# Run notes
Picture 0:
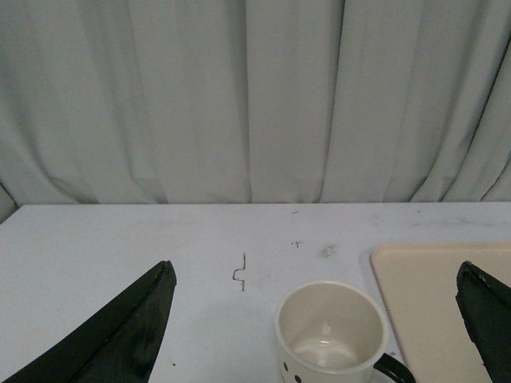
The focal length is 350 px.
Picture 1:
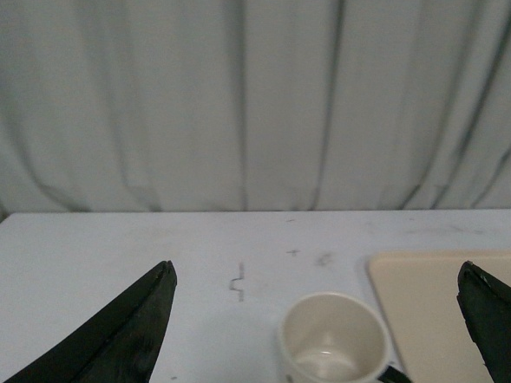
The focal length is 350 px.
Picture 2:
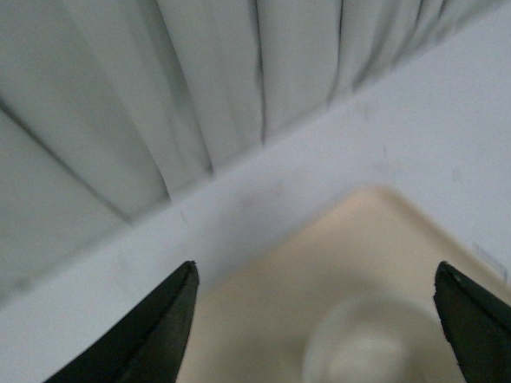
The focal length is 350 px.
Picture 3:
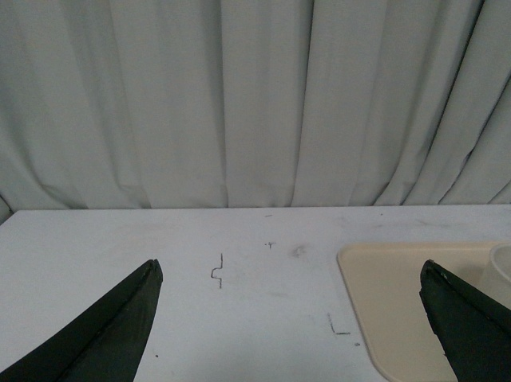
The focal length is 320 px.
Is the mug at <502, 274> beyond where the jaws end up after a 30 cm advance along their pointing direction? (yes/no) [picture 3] no
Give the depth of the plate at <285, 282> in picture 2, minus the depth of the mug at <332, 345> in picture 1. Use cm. -7.0
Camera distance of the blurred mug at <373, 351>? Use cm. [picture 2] 25.5
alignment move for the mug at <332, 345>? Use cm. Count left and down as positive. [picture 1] [-5.2, +26.4]
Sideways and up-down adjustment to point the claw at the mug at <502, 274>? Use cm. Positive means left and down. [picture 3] [-24.7, +16.4]
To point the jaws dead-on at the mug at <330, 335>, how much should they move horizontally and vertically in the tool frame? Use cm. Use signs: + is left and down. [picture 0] [-4.9, +25.4]
